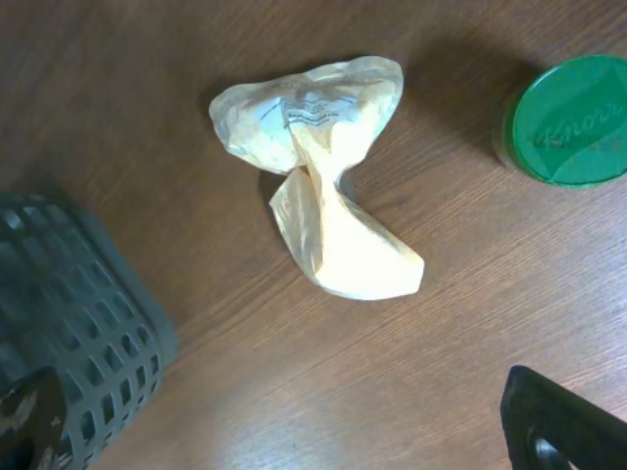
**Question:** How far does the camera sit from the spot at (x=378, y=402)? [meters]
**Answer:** 0.378m

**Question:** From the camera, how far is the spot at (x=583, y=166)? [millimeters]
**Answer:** 227mm

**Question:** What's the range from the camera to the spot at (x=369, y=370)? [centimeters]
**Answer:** 37.4cm

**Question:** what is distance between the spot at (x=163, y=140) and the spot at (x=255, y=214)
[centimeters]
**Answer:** 11.0cm

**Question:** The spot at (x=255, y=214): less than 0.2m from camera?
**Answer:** no

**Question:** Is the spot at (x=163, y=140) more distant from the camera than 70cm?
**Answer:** no

